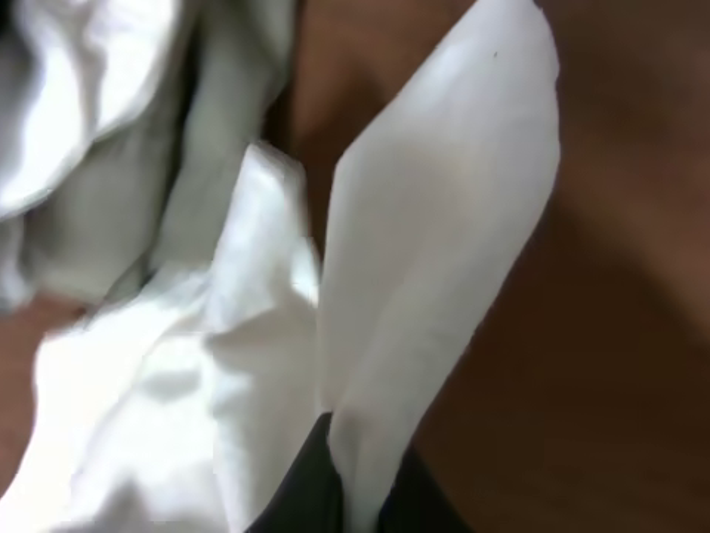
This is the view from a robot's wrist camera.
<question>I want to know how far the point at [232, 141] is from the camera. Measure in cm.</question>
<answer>The point at [232, 141] sits 15.9 cm from the camera.</answer>
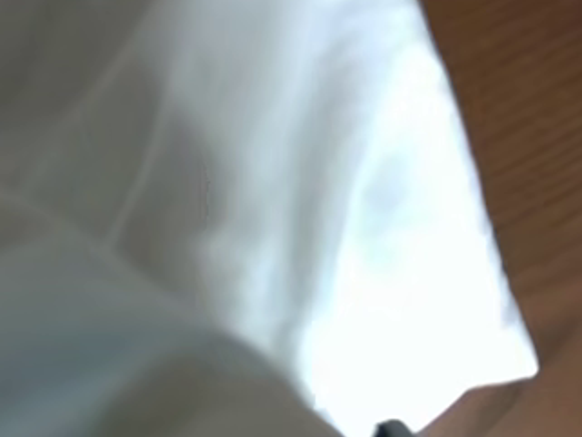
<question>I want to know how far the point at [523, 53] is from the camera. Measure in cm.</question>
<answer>The point at [523, 53] sits 19.2 cm from the camera.</answer>
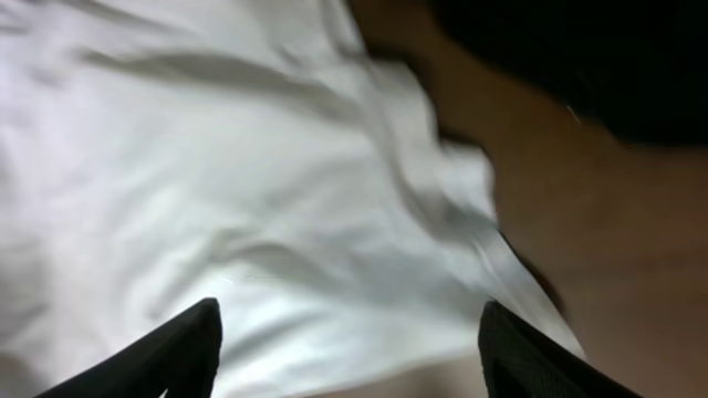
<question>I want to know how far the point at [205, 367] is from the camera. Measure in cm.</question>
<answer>The point at [205, 367] sits 8.6 cm from the camera.</answer>
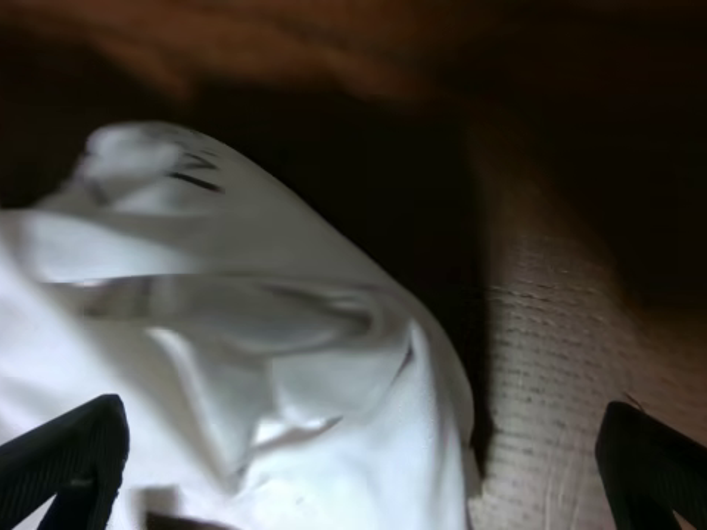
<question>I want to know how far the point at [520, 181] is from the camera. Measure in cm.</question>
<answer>The point at [520, 181] sits 11.9 cm from the camera.</answer>
